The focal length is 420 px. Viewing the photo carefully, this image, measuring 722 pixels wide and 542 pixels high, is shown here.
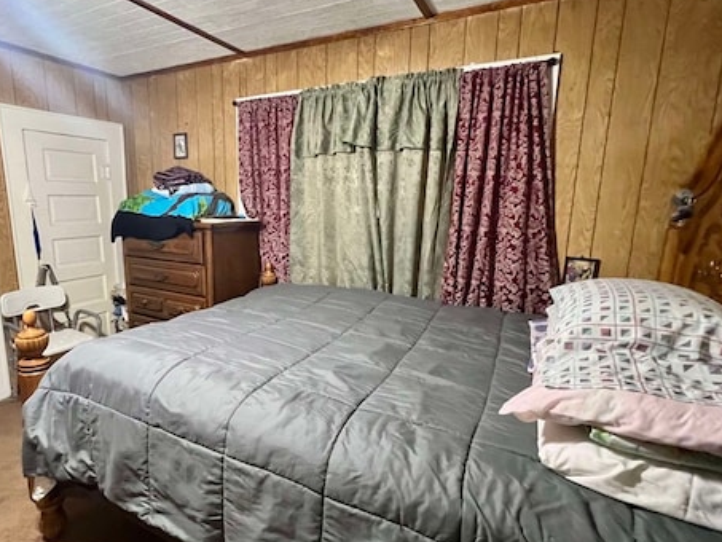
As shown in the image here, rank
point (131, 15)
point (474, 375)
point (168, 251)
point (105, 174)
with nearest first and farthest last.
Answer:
point (474, 375), point (131, 15), point (168, 251), point (105, 174)

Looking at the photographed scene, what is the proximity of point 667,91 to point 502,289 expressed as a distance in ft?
3.71

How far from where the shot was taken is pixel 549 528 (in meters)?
0.79

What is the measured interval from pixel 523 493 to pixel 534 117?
1.91m

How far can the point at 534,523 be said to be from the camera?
0.80m

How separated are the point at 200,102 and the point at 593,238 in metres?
2.73

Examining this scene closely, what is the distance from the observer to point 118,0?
1.99 metres

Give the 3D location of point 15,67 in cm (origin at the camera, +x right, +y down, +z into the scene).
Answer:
(-229, -134, 255)

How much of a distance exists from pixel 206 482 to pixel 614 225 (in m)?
2.17

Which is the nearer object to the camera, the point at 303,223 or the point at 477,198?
the point at 477,198

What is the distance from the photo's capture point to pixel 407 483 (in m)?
0.88

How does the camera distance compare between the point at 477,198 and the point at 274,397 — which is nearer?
the point at 274,397

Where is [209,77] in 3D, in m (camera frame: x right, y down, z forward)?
(-1.12, -1.41, 2.98)

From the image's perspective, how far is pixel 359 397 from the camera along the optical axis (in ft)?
3.72

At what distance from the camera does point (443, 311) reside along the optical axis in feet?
6.81

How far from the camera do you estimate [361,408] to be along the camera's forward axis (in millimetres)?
1079

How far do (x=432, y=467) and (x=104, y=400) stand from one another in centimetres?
101

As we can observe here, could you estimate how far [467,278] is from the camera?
2365 millimetres

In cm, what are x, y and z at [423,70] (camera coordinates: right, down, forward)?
(33, -112, 242)

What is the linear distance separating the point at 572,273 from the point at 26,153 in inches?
136

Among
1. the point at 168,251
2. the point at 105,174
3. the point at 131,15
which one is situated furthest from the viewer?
the point at 105,174

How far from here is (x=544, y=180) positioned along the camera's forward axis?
2243mm
